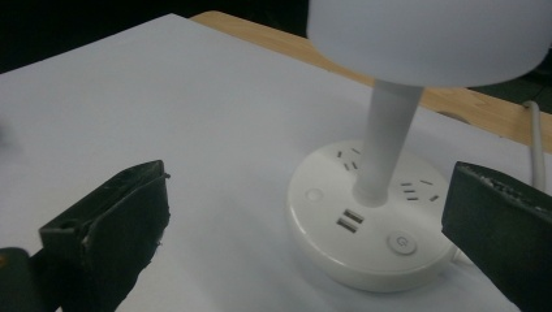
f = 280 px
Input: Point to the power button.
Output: (402, 242)
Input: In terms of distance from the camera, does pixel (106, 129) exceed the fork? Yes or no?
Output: I don't see any fork in this image.
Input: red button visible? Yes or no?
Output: No.
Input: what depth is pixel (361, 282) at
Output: Looks like 0.168 m.
